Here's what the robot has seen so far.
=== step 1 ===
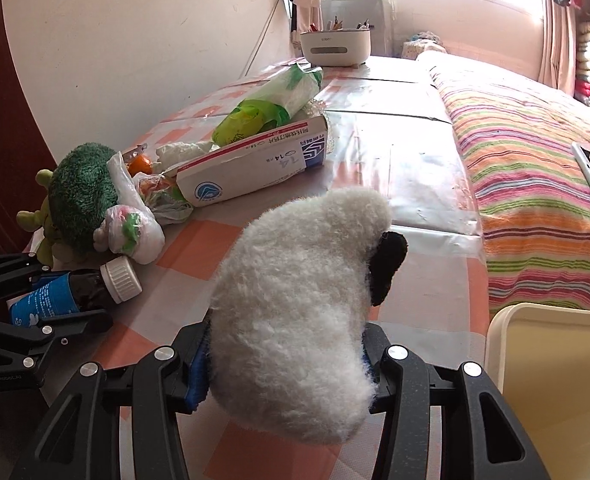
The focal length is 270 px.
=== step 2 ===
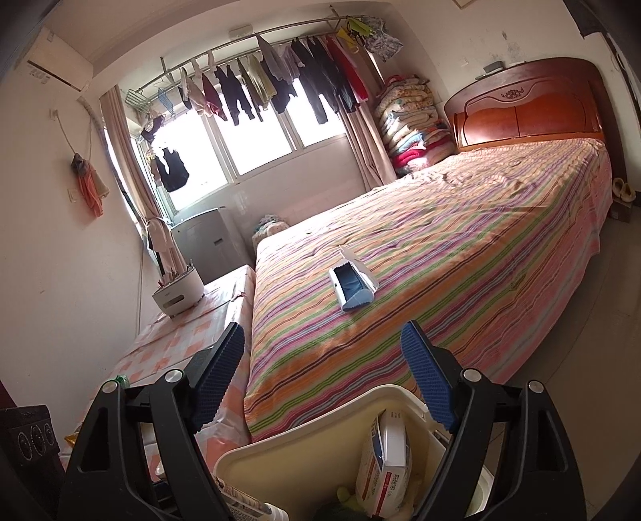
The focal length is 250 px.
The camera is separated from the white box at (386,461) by 14.4 cm.
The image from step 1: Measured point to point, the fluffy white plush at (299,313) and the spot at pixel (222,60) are 110.2 cm apart.
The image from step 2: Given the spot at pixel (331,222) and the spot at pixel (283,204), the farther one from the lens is the spot at pixel (283,204).
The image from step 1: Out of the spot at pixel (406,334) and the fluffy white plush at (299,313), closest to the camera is the fluffy white plush at (299,313).
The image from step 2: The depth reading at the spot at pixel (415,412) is 17.6 cm.
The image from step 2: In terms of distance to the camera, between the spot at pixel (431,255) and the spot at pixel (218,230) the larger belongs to the spot at pixel (218,230).
